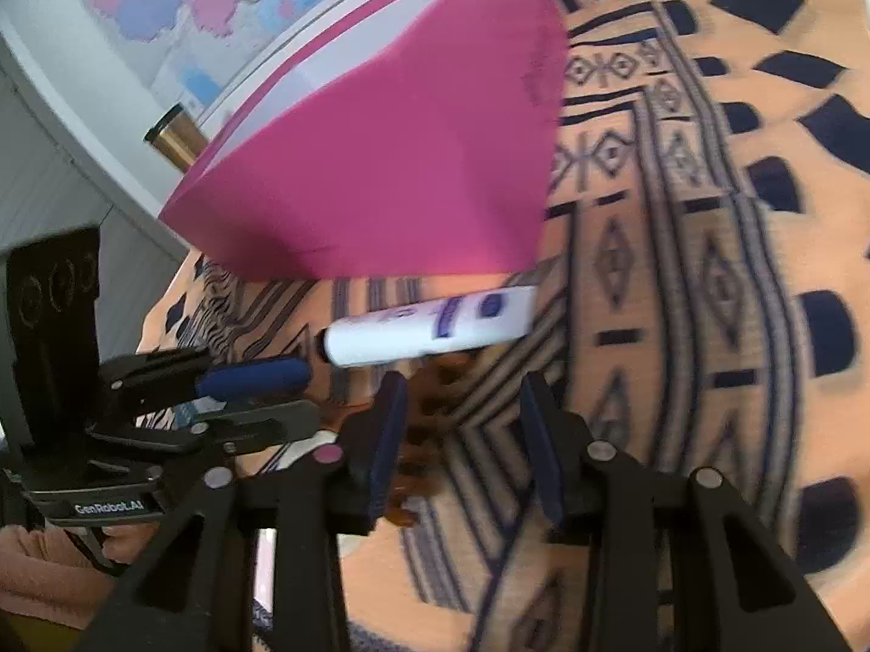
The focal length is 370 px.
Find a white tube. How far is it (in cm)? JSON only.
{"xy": [501, 314], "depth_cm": 13.5}
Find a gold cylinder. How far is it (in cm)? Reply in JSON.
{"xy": [174, 136], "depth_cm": 41.1}
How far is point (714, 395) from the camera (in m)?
0.092
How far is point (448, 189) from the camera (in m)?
0.123
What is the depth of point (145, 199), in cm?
103.6
